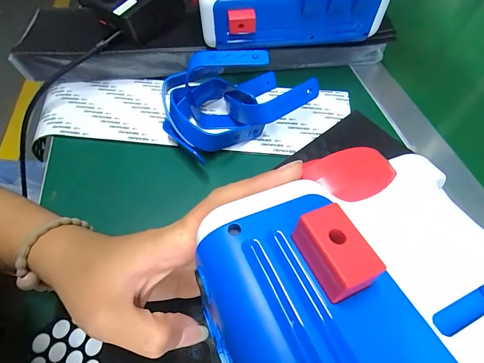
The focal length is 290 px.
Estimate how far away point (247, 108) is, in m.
0.23
